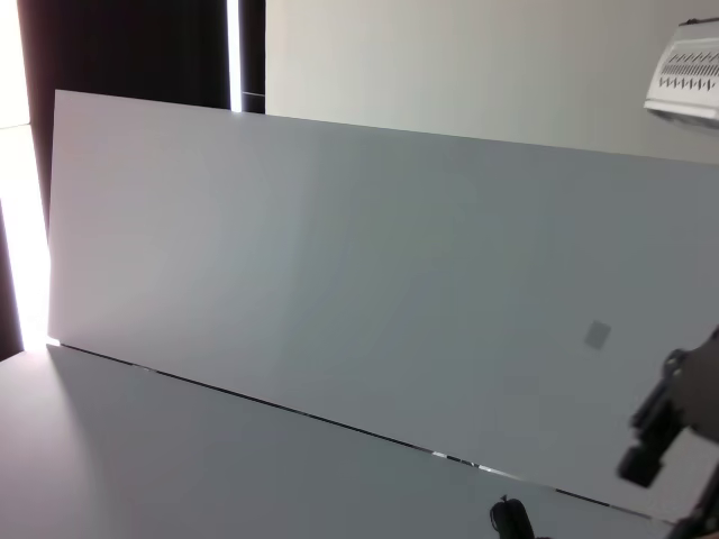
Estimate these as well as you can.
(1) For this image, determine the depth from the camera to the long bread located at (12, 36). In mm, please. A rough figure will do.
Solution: Not in this picture
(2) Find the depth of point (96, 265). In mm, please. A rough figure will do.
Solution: 1021 mm
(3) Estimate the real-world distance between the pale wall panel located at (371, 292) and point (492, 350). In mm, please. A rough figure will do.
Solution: 166 mm
